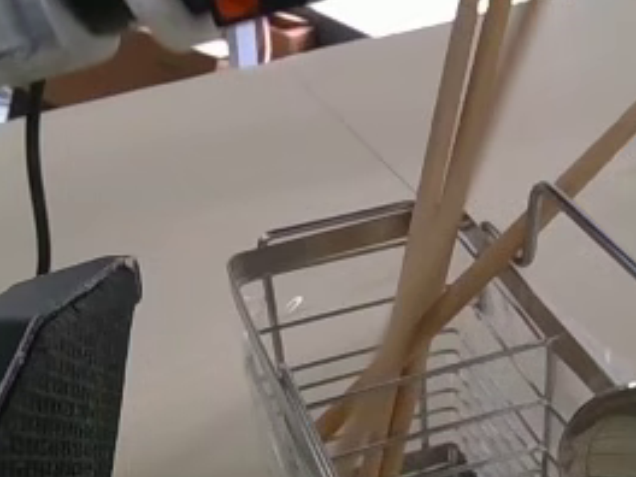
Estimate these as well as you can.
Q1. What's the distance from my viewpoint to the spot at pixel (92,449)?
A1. 0.085 metres

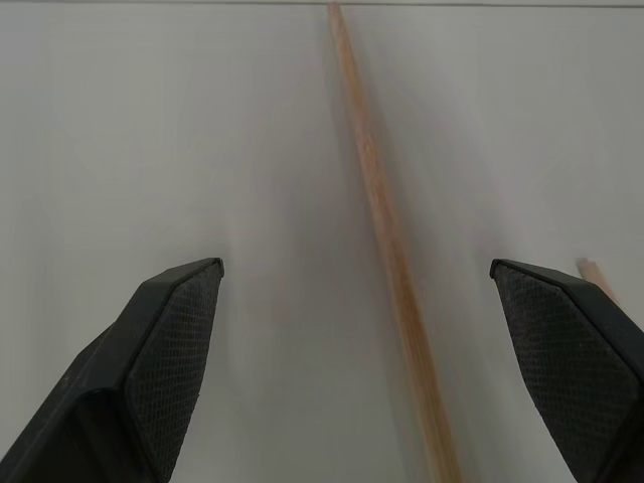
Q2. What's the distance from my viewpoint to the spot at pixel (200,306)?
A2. 0.086 metres

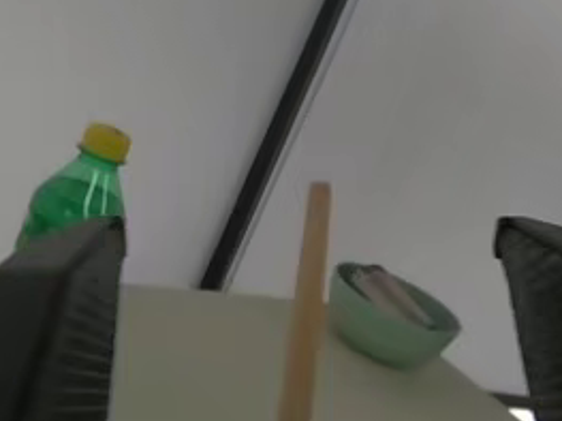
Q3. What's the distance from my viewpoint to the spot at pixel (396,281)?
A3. 0.862 metres

